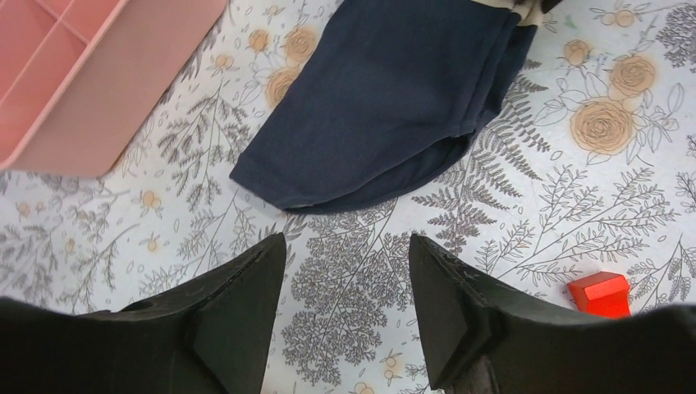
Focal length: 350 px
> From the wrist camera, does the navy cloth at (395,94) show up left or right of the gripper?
Right.
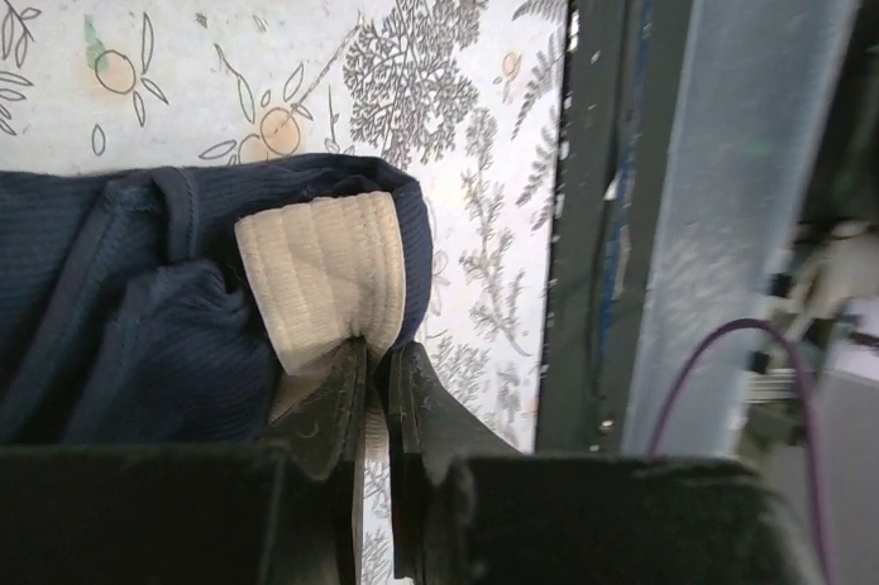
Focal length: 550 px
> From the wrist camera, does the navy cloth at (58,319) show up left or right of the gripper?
Left.
